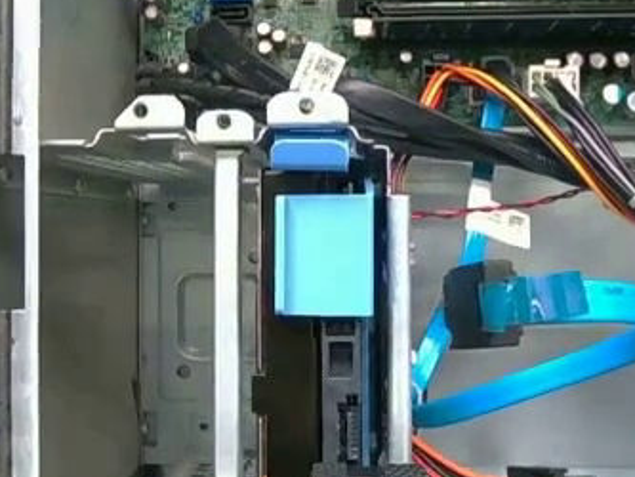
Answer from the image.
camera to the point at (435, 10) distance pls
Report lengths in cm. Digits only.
28.9

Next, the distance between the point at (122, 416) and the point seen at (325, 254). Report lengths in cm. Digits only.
16.2

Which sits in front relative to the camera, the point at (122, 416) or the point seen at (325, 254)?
point seen at (325, 254)

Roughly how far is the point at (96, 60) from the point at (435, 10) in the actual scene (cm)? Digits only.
12.9

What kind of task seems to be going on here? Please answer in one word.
Disassembly

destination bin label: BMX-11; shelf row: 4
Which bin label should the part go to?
The part should go to the bin labelled BMX-11.

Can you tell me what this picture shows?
It shows the inside of an opened computer case, with a metal drive bay area, blue plastic parts, bundled cables and part of a green circuit board.

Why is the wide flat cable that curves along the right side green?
The wide flat cable on the right is actually blue, not green.

